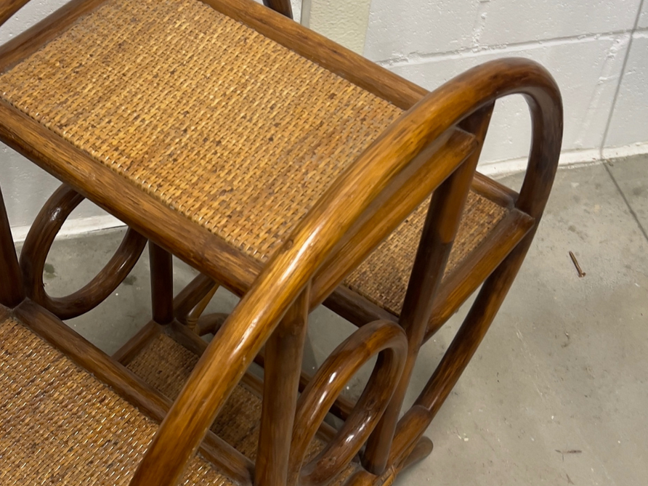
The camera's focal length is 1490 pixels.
**how far the circular rattan loop located at (x=327, y=395) from pixel (x=23, y=273)
In m, please.**
Close to 0.33 metres.

**Which is closer to the camera if you compare the curved bamboo hoop located at (x=246, y=347) and the woven cane shelf panel located at (x=200, y=112)?**
The curved bamboo hoop is closer to the camera.

**I'd like the distance from the camera to the circular rattan loop located at (x=327, y=395). In m, please.**
Estimated at 1.23 metres.

**What depth does the camera see pixel (x=23, y=273) at? In m, please.**
Looks like 1.40 metres.

